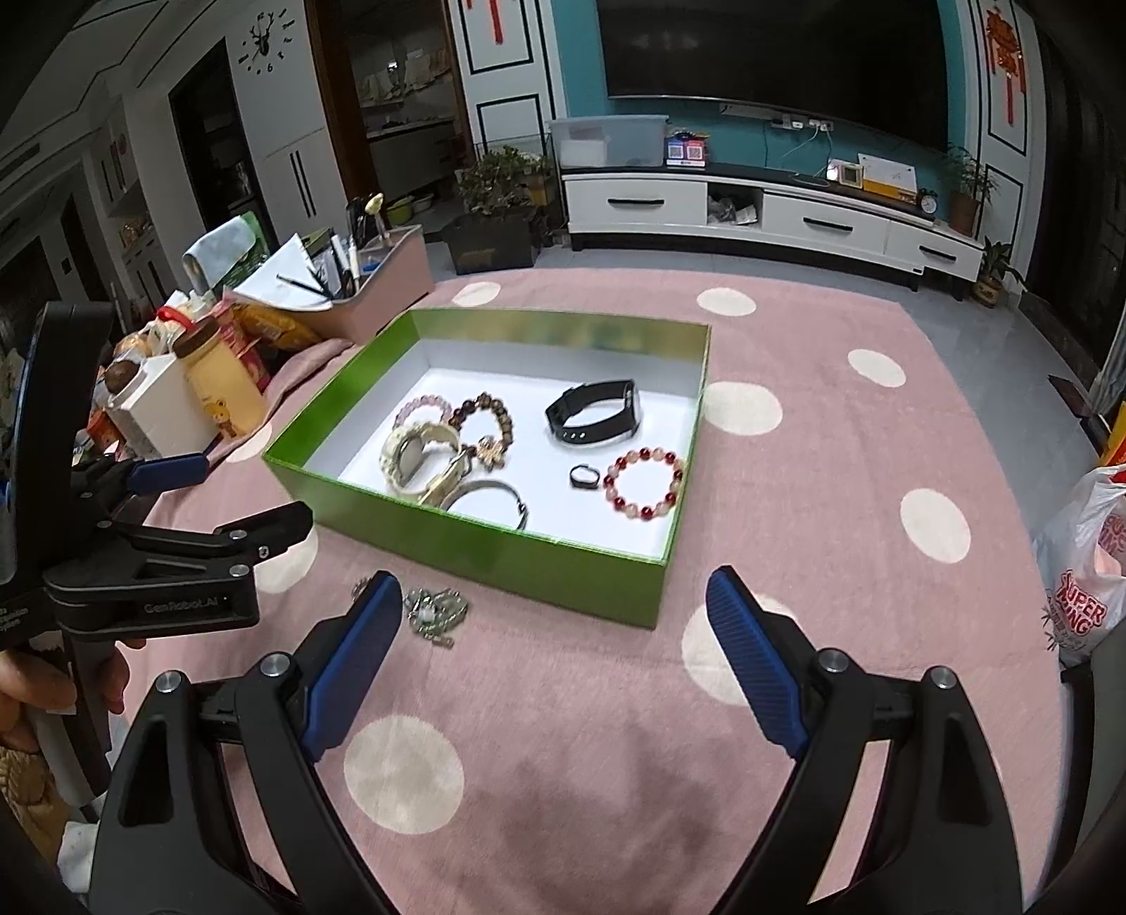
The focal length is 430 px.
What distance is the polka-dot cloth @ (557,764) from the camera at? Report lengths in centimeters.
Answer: Approximately 17.7 centimeters.
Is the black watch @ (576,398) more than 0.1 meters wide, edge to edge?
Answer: No.
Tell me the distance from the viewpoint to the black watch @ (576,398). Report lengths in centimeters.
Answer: Approximately 34.6 centimeters.
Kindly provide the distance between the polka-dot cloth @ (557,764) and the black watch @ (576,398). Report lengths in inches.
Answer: Approximately 10.3 inches.
